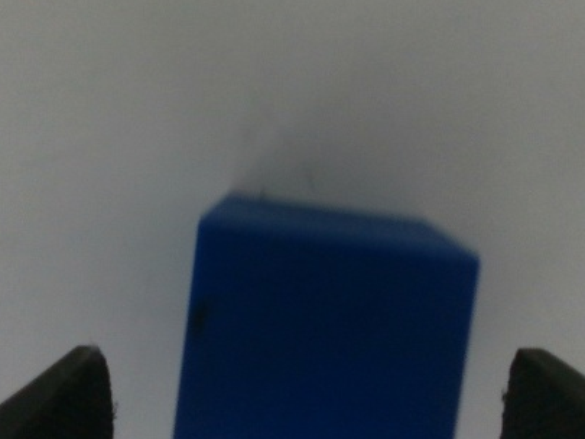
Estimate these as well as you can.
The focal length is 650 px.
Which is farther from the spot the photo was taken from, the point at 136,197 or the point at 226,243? point at 136,197
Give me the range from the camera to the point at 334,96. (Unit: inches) 6.6
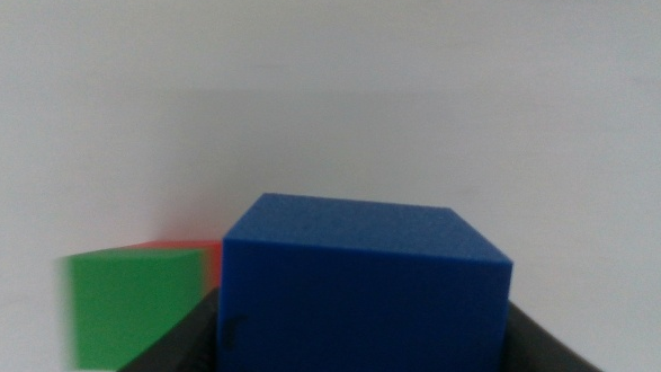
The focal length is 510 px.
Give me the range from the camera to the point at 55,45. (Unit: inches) 12.5
